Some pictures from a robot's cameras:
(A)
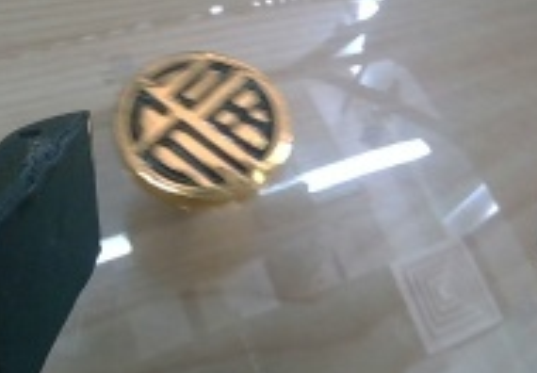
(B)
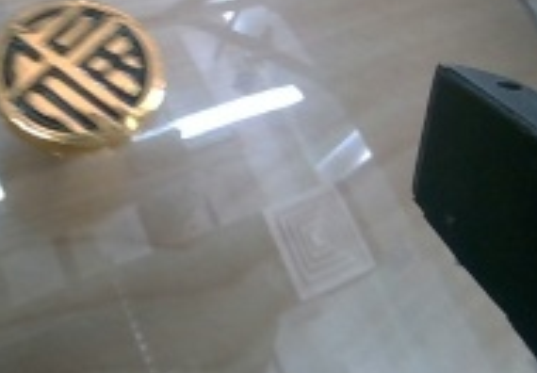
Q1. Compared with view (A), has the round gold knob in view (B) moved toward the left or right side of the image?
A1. Left.

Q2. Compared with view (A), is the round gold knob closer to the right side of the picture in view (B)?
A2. No.

